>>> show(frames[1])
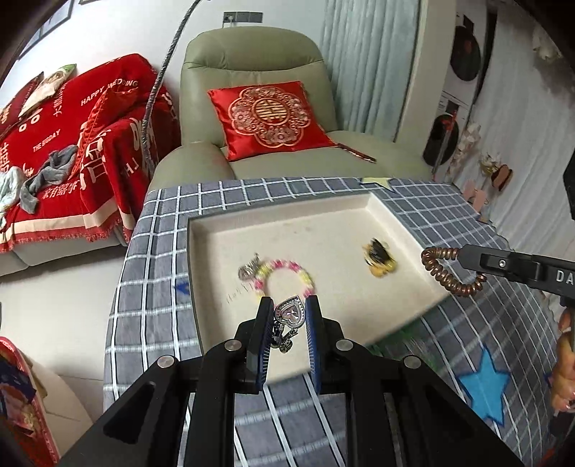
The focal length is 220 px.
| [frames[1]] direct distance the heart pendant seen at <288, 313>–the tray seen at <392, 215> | 261 millimetres. |
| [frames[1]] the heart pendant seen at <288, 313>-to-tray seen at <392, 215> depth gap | 188 millimetres. |
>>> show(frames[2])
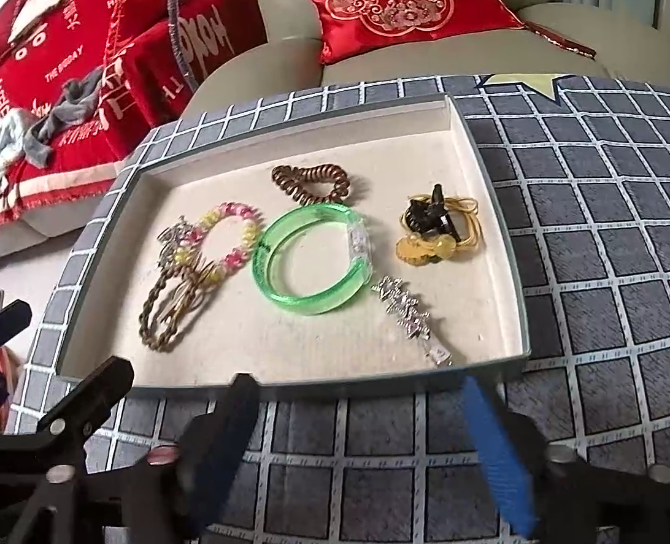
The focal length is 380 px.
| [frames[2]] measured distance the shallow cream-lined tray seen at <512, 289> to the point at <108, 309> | 288 millimetres. |
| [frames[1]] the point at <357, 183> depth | 436 millimetres. |
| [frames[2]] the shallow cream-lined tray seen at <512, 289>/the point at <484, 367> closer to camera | The point at <484, 367>. |
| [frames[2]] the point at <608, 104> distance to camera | 262 millimetres. |
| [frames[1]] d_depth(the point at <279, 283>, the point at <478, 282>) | 123 millimetres. |
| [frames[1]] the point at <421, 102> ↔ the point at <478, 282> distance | 1152 millimetres. |
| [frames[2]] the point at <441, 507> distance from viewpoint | 141 millimetres. |
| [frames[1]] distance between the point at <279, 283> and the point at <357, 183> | 298 millimetres. |
